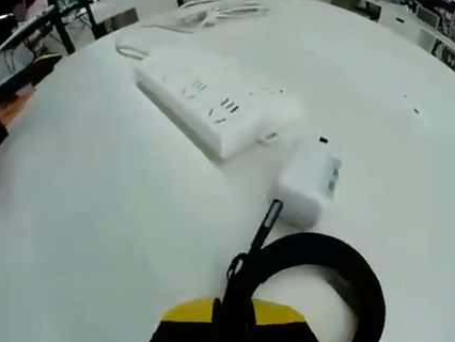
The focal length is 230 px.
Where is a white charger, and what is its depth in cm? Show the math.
Position in the image: (308, 184)
Endpoints: (280, 171), (332, 197)
Size in the image = √((332 - 280)² + (197 - 171)²) = 58 px
Real size ≈ 3.4 cm
Distance from the camera = focal length × real size / size in the image = 230 × 3.4 / 58 = 13.5 cm
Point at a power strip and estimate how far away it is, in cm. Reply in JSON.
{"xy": [216, 105], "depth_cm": 17.1}
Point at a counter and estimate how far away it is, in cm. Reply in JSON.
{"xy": [108, 224], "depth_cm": 15.4}
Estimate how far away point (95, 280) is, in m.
0.133
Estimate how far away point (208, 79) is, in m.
0.189
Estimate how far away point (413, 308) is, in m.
0.110
